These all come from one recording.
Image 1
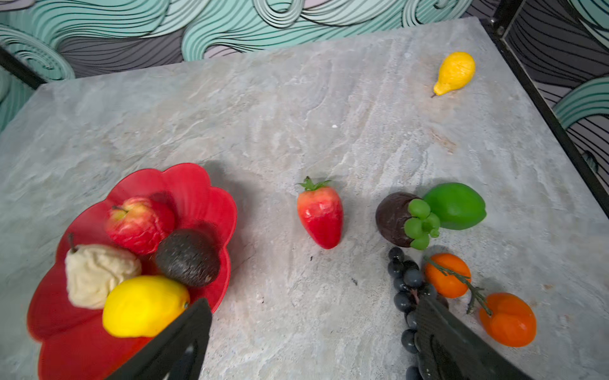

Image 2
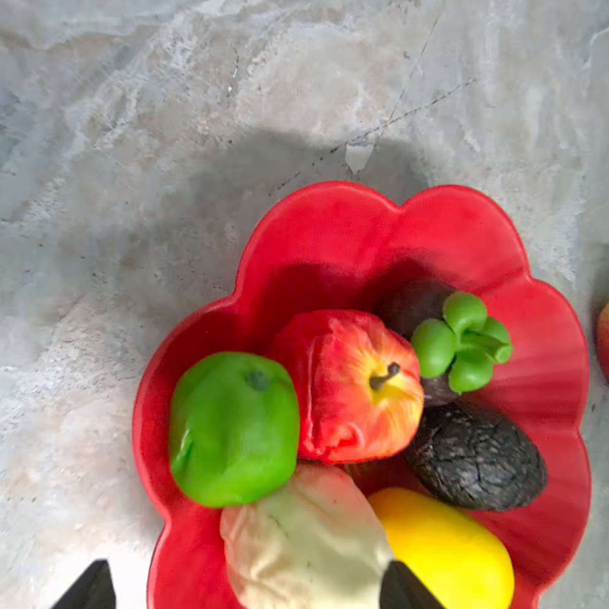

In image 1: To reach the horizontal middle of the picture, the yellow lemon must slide right.
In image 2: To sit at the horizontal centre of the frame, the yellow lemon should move left.
